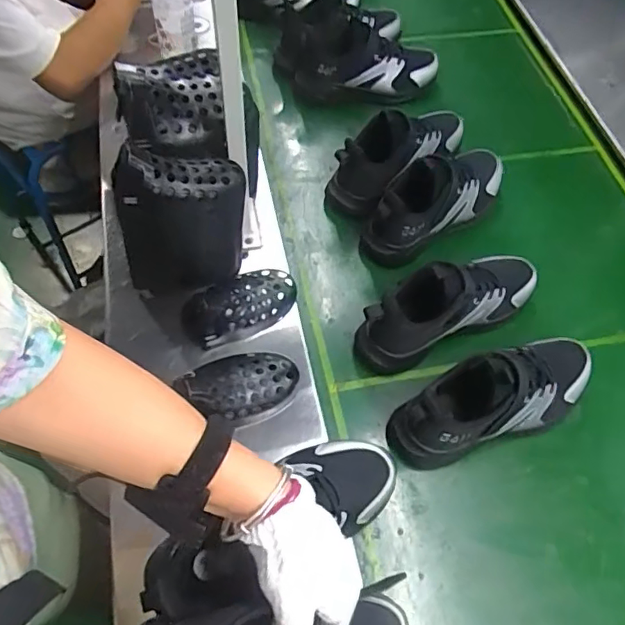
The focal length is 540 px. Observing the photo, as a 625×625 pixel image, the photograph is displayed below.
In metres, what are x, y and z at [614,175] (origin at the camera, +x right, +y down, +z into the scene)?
(0.462, -0.210, 0.831)

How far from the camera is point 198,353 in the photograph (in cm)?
64.5

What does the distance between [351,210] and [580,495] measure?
18.24 inches

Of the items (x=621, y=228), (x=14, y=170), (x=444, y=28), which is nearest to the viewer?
(x=621, y=228)

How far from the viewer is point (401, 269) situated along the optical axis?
2.437ft

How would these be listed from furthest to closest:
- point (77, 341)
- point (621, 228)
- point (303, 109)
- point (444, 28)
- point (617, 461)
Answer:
point (444, 28)
point (303, 109)
point (621, 228)
point (617, 461)
point (77, 341)

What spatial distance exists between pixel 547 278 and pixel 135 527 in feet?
2.181

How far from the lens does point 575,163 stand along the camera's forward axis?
0.853m

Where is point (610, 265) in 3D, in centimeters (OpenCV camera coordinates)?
(41.2, -6.5, 75.1)

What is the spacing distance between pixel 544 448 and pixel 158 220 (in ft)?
1.657

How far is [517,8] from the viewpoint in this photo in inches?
42.47

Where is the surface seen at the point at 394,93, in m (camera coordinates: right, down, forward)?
(0.138, -0.370, 0.919)

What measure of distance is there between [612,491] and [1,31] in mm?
1015

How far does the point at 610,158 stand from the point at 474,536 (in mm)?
636

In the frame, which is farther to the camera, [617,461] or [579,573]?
[617,461]

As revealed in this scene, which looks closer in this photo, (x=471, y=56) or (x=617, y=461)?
(x=617, y=461)

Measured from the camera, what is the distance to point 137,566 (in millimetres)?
736

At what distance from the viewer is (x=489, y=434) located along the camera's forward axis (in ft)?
1.894

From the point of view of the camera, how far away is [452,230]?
773 mm

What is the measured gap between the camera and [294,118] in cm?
91.4

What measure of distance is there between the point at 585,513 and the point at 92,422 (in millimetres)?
528

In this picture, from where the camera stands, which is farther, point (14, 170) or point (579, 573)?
point (14, 170)

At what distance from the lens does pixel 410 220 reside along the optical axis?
703mm
